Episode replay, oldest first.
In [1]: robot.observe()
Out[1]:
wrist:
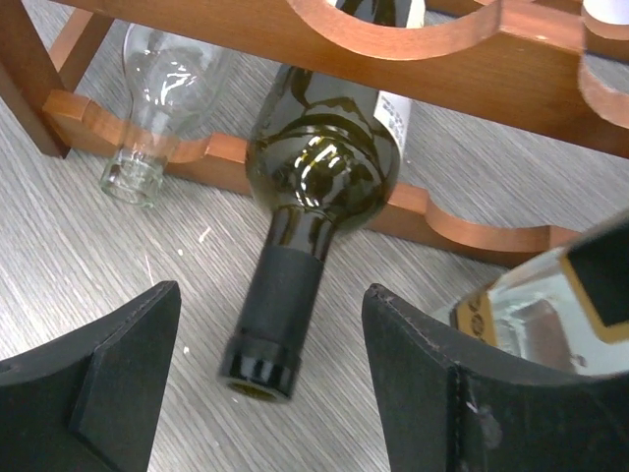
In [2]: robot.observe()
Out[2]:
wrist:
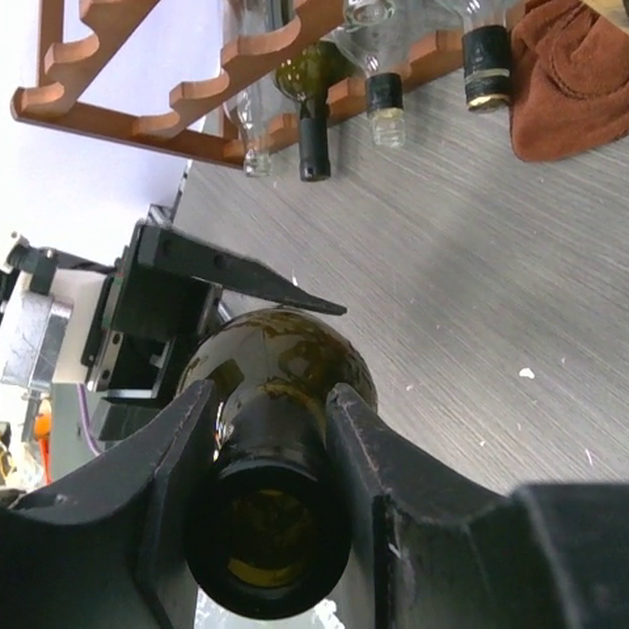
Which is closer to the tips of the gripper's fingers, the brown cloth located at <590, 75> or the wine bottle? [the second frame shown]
The brown cloth
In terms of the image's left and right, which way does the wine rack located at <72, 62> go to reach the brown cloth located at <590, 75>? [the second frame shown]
Right
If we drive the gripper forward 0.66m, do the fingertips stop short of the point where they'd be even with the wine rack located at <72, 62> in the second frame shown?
No
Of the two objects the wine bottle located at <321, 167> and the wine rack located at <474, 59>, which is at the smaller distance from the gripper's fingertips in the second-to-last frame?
The wine bottle
